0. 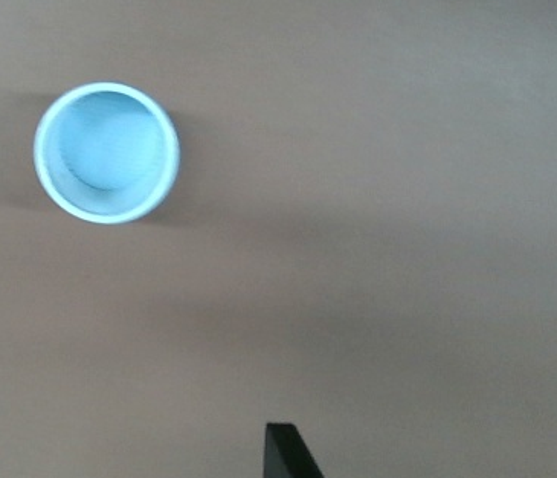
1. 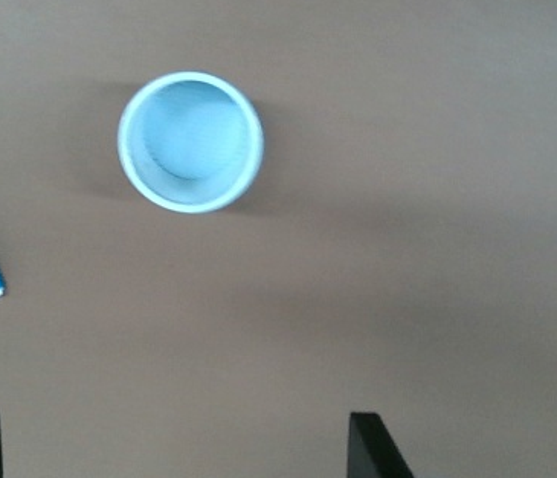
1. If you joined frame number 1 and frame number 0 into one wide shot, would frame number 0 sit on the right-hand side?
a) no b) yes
b
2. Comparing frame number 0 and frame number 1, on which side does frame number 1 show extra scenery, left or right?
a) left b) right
a
